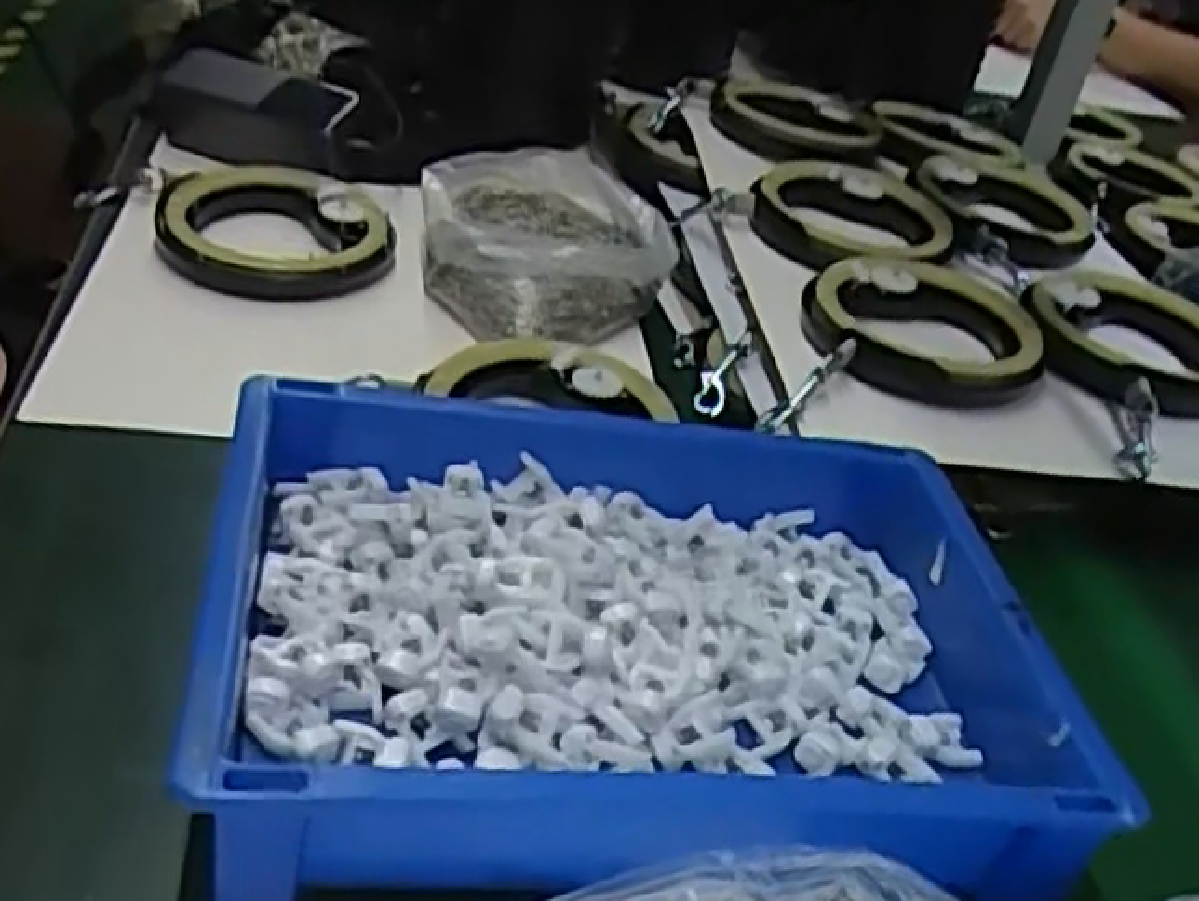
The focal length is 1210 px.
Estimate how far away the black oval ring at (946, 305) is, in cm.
66.5
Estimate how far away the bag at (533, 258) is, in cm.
71.5
